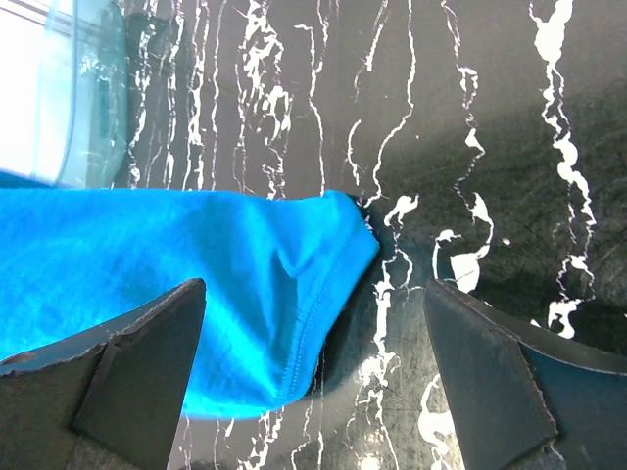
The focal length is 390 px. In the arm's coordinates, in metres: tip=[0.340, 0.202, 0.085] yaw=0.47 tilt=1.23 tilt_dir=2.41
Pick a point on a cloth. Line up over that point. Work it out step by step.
Cloth: pixel (288, 271)
Going straight down, the gripper lands at: (412, 295)
Gap right in the image ≈ -0.045 m
Gap up in the image ≈ 0.013 m
Image right, in the arm's axes = (cos(yaw), sin(yaw)) = (cos(0.47), sin(0.47)) = (0.892, 0.453)
Image up, in the arm's axes = (-sin(yaw), cos(yaw)) = (-0.453, 0.892)
Move = gap right * image right + gap up * image up = -0.045 * (0.892, 0.453) + 0.013 * (-0.453, 0.892) = (-0.046, -0.009) m
Target = tip + move = (0.340, 0.202) + (-0.046, -0.009) = (0.294, 0.193) m
Length of the move = sqrt((-0.046)^2 + (-0.009)^2) = 0.047 m
Lined up to begin with (within 0.02 m)? 0.047 >= 0.02, so no
